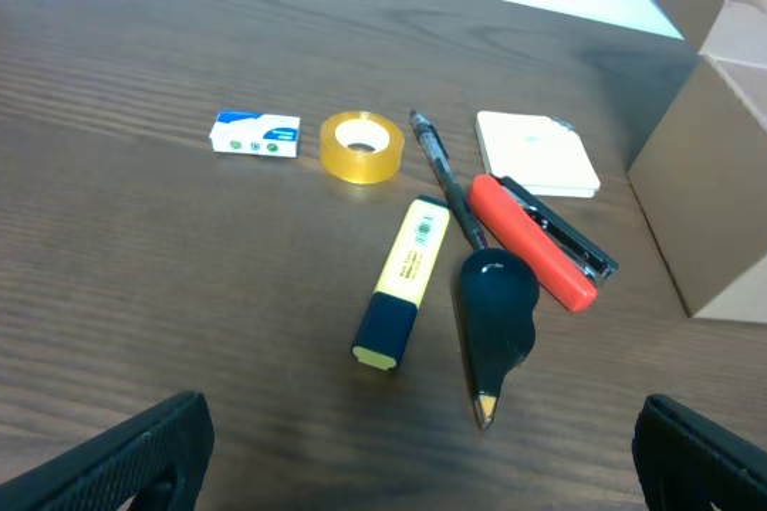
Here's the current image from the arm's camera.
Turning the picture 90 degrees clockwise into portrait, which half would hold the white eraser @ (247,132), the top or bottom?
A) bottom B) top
B
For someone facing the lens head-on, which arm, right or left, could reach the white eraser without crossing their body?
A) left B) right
B
